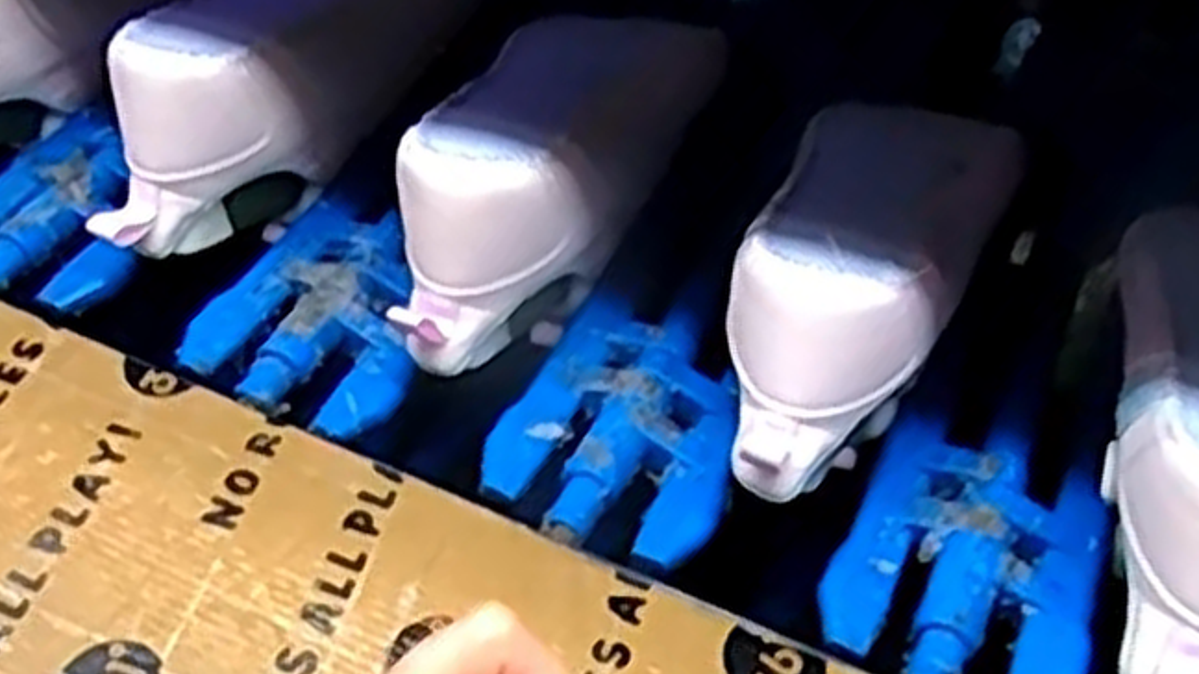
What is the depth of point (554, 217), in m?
0.554
